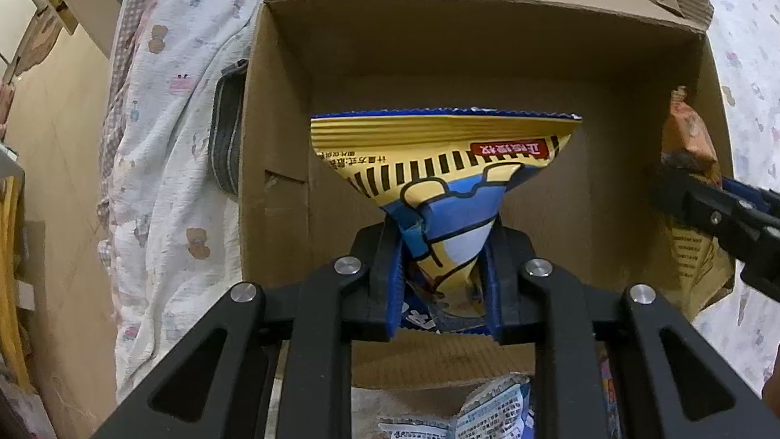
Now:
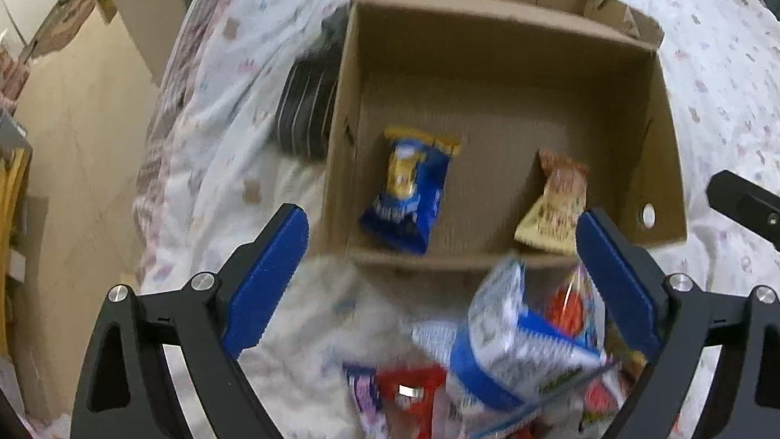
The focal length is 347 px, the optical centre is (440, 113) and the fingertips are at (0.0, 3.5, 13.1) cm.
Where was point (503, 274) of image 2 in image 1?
[499, 392]
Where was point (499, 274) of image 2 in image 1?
[494, 390]
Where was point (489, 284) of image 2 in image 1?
[480, 398]
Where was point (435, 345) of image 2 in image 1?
out of view
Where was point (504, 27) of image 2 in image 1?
[492, 4]
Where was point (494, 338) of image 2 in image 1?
out of view
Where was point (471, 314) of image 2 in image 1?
[457, 434]
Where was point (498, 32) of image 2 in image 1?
[483, 13]
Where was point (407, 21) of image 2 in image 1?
[344, 12]
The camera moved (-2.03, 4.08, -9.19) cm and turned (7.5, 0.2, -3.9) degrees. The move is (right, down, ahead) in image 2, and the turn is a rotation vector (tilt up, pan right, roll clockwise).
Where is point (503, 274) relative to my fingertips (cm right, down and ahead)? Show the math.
Same point in image 1: (499, 392)
Lens distortion: too large to triangulate
Depth by eye ≈ 18.6 cm
Right of the camera ≈ 3.7 cm
Down from the camera ≈ 9.5 cm
From the fingertips = (right, down, depth) - fingertips = (3.7, 9.5, 18.6) - (0.0, 3.5, 13.1) = (3.7, 6.0, 5.5) cm
Between the fingers? no
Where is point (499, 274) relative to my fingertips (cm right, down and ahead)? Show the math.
Same point in image 1: (494, 390)
Lens distortion: too large to triangulate
Depth by eye ≈ 19.0 cm
Right of the camera ≈ 3.5 cm
Down from the camera ≈ 9.6 cm
From the fingertips = (right, down, depth) - fingertips = (3.5, 9.6, 19.0) - (0.0, 3.5, 13.1) = (3.5, 6.1, 5.9) cm
Between the fingers? no
